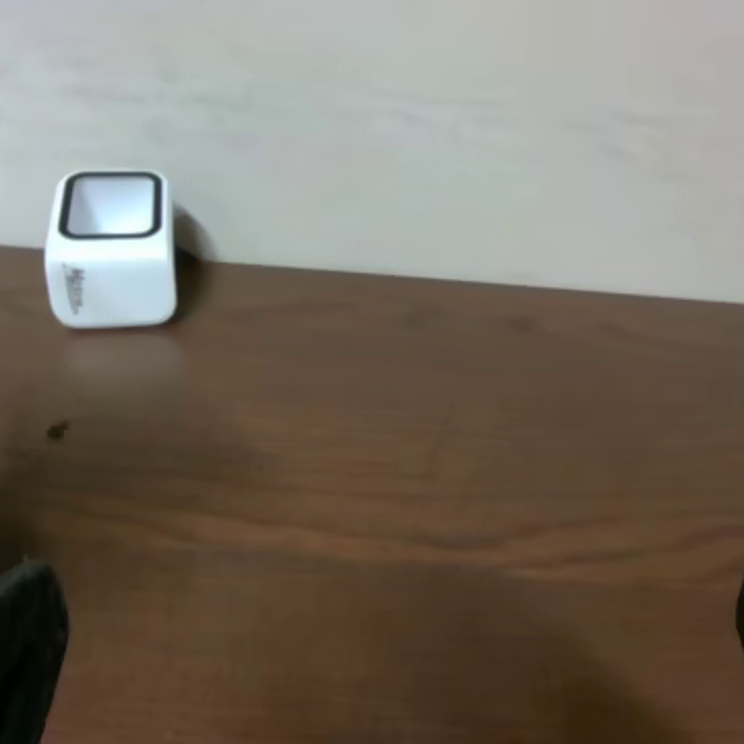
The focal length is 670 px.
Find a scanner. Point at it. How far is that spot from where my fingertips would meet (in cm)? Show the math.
Where the fingertips would meet: at (387, 615), depth ≈ 9.5 cm
Scanner: at (110, 251), depth ≈ 46.3 cm
Ahead = object depth - fingertip depth = 46.3 - 9.5 = 36.8 cm
Right of the fingertips ≈ -19.2 cm
Down from the fingertips ≈ -11.6 cm
Straight-line distance = √(ahead² + right² + down²) = √(36.8² + (-19.2)² + (-11.6)²) = 43.1 cm
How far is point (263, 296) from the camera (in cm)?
55.5
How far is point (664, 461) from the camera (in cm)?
40.0
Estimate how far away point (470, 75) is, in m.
0.517
